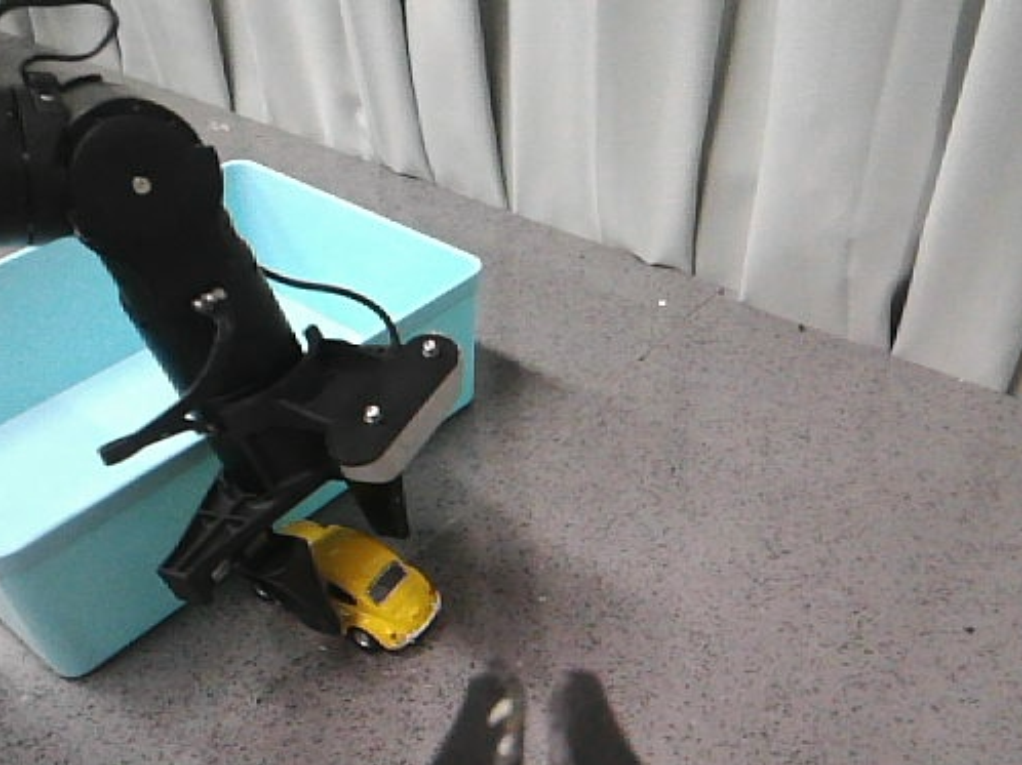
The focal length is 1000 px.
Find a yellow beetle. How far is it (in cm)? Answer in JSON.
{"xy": [384, 599], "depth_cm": 50.2}
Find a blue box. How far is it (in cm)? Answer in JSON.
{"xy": [15, 368], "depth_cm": 64.3}
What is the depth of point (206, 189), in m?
0.367
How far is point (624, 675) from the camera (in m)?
0.500
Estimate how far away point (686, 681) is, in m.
0.497
